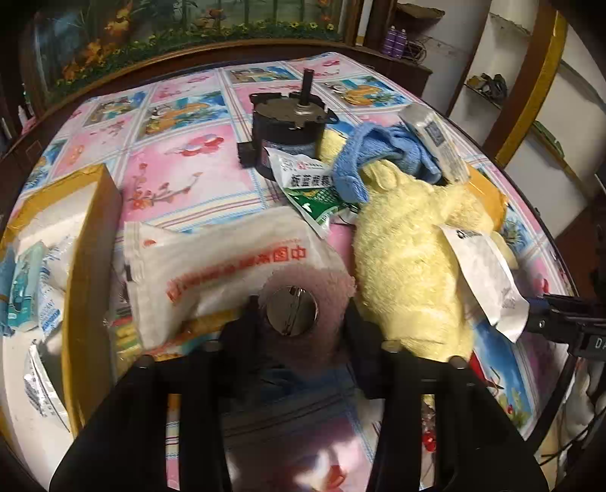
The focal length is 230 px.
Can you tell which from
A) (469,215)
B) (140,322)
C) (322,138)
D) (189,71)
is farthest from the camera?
(189,71)

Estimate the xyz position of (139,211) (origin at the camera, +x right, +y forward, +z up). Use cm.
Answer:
(-13.4, 15.9, 3.0)

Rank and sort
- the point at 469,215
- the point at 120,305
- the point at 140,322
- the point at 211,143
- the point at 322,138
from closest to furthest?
the point at 140,322 → the point at 120,305 → the point at 469,215 → the point at 322,138 → the point at 211,143

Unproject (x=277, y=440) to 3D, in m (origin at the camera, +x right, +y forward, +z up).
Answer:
(-0.012, 0.090, -0.100)

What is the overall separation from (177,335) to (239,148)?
147mm

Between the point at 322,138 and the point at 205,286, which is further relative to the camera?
the point at 322,138

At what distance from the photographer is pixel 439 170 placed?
15.9 cm

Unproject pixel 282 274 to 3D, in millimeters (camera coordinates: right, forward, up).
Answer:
(-8, 110, -12)

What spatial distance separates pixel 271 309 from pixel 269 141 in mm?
118

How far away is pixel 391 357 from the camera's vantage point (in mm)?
71

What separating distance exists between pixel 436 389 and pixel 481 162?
330mm

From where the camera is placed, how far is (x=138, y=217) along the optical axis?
15.6 cm

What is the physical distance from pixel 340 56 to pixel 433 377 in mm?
641

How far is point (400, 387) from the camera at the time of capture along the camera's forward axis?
0.184 feet

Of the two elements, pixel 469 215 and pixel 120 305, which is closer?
pixel 120 305

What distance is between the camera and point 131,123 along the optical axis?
0.243m

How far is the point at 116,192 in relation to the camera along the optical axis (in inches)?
5.90

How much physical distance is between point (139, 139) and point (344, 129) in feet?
0.842

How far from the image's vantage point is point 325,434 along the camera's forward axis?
0.094 m

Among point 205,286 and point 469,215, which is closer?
point 205,286

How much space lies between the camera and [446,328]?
91mm

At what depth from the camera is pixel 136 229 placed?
112 millimetres

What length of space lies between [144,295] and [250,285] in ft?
0.183
